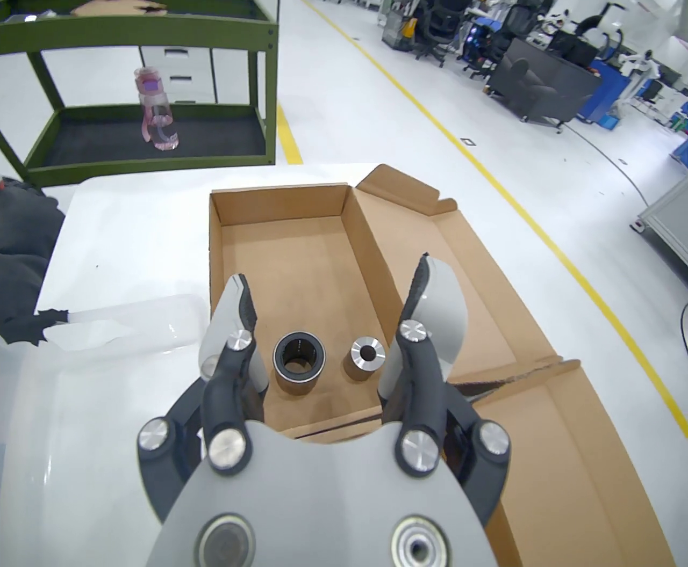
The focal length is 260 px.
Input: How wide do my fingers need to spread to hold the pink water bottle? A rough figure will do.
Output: around 8 centimeters
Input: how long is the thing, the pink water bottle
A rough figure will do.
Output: around 22 centimeters
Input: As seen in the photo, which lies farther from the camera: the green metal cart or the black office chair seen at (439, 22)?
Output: the black office chair
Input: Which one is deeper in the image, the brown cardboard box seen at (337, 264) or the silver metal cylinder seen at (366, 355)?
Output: the brown cardboard box
